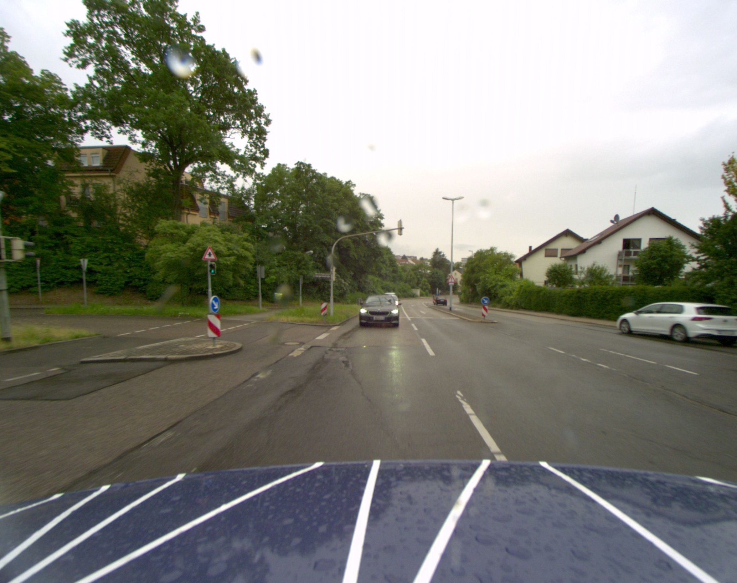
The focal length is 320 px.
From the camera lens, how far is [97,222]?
32016 mm

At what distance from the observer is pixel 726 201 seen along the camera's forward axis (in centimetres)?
1339

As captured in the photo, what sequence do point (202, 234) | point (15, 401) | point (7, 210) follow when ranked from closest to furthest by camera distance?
point (15, 401) < point (202, 234) < point (7, 210)

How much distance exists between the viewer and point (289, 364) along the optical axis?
788cm

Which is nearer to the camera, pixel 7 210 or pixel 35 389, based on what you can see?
pixel 35 389

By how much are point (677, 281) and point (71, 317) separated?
4241 centimetres

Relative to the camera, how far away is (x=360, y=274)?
49.5 m

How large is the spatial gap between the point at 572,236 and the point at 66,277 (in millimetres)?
62739

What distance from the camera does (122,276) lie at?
25.0 meters

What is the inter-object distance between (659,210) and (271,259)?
143 ft

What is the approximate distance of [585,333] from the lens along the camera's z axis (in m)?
14.0

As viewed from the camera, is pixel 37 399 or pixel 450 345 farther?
pixel 450 345

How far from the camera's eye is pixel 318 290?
3990 centimetres

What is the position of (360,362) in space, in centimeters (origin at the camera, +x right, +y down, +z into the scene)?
(-19, 170, 778)

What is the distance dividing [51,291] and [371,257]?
115 ft

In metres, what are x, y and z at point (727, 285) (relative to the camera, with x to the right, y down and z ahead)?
(15.33, -0.26, 13.42)

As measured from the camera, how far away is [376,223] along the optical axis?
4969cm

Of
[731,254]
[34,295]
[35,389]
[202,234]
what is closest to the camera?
[35,389]

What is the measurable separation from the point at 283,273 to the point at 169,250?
1626cm

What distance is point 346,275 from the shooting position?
43.4 meters

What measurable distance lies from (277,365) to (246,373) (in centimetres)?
82

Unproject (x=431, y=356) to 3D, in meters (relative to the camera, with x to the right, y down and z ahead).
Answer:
(1.61, 1.66, 8.25)

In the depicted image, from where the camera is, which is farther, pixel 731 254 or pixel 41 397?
pixel 731 254
